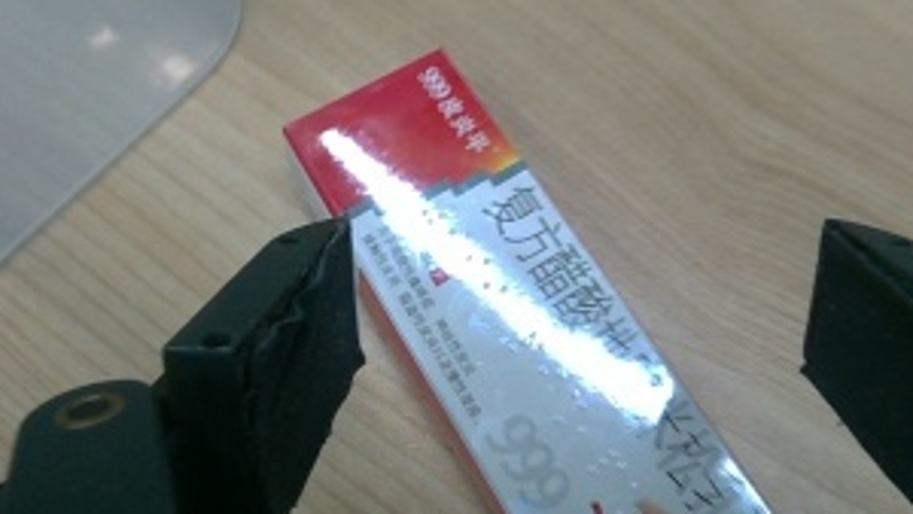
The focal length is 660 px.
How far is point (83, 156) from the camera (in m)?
0.159
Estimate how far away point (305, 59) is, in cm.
17.2
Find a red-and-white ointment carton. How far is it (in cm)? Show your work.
Pixel: (628, 500)
Opposite edges: (450, 421), (620, 302)
Span in pixels = sqrt((620 - 450)**2 + (421 - 302)**2) = 208 px
Physical span ~ 4.1 cm
Depth = focal length * physical span / span in pixels = 660 * 4.1 / 208 = 13.0 cm
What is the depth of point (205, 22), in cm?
17.4
